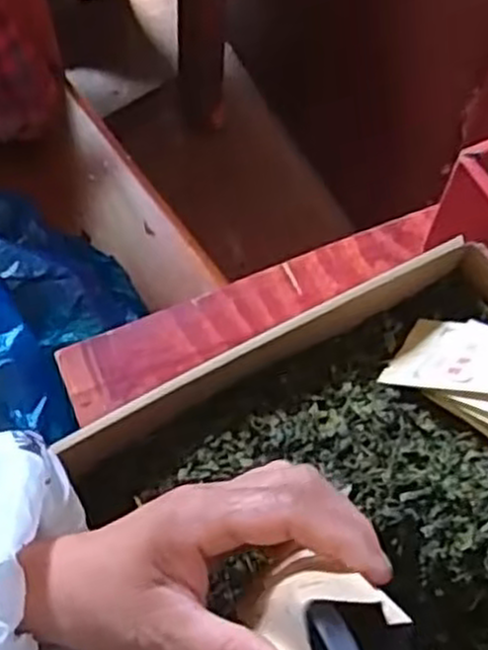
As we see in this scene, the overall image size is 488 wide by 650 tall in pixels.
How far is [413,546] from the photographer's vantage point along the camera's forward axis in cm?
37.4

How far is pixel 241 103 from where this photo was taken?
130.6cm

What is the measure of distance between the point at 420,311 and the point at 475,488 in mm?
121

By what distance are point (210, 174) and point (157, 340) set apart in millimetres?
889

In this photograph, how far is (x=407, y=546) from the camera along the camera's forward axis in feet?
1.230

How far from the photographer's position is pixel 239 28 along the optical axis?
4.133 feet

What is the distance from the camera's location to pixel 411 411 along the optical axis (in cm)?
42.1

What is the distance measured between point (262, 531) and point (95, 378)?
0.229 metres

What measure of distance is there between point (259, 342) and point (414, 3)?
2.479 ft

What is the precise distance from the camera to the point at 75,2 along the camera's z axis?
151.0cm

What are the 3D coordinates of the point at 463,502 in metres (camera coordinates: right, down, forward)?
(0.105, 0.087, 0.371)

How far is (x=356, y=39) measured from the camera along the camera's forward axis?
3.695 ft

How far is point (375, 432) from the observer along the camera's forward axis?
0.413 metres

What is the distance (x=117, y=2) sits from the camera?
1526 millimetres

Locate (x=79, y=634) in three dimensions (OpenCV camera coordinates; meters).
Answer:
(-0.065, 0.123, 0.295)

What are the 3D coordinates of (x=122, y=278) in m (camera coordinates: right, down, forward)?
(-0.098, -0.033, 0.643)
